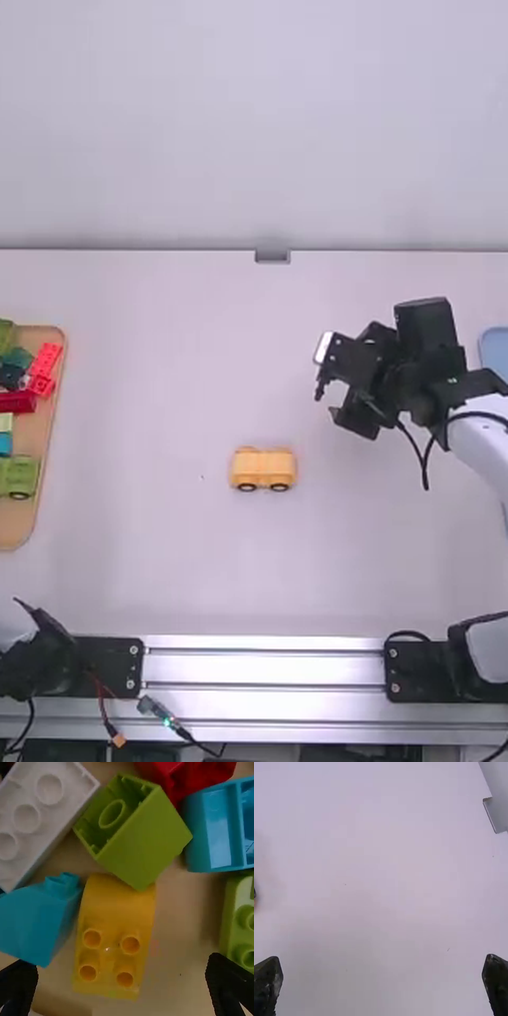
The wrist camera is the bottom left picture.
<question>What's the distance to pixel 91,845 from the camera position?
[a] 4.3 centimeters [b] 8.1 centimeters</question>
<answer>[b] 8.1 centimeters</answer>
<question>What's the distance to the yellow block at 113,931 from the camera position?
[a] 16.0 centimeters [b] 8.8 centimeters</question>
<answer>[b] 8.8 centimeters</answer>
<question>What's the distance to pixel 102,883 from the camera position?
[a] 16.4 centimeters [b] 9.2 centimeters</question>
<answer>[b] 9.2 centimeters</answer>
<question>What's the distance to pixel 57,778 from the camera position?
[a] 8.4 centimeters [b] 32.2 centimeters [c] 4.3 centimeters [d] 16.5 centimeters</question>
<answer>[a] 8.4 centimeters</answer>
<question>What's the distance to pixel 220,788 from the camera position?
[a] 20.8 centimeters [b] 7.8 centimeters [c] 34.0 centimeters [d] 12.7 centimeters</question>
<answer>[b] 7.8 centimeters</answer>
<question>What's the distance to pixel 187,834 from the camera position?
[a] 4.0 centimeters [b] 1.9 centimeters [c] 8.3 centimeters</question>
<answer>[c] 8.3 centimeters</answer>
